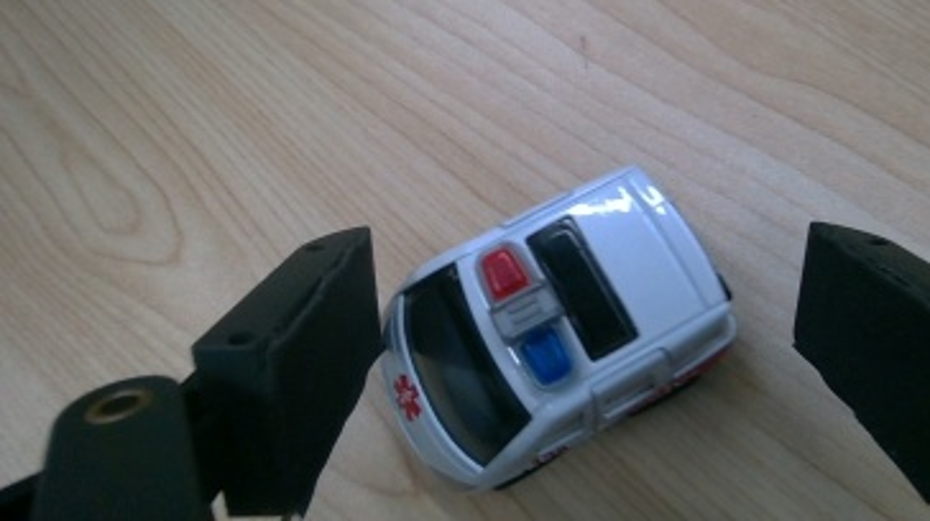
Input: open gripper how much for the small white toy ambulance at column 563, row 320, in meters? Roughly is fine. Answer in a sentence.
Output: The span of the small white toy ambulance at column 563, row 320 from edge to edge is 0.04 meters.
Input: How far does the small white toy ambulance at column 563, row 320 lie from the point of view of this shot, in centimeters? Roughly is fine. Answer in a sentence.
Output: Along the camera's viewing axis, the small white toy ambulance at column 563, row 320 is 9 centimeters out.
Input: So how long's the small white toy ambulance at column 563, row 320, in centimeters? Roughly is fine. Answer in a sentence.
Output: From one end to the other, the small white toy ambulance at column 563, row 320 is roughly 6 centimeters.
